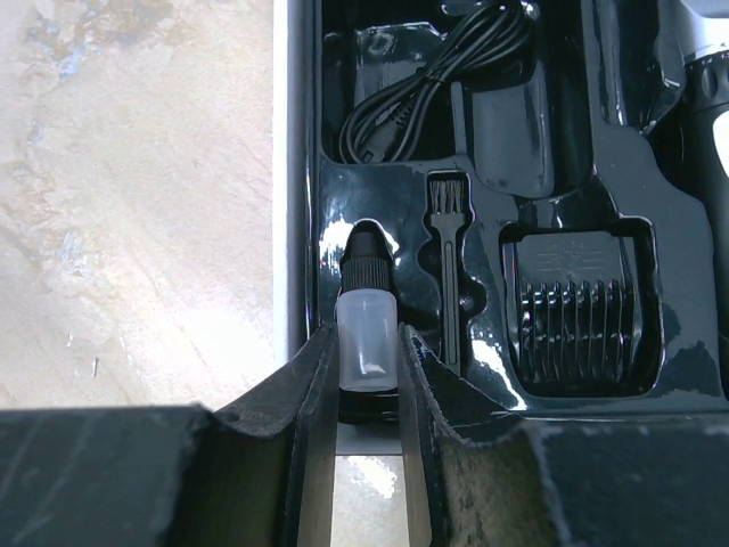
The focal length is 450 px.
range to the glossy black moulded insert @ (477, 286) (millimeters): 161
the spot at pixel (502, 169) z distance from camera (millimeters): 199
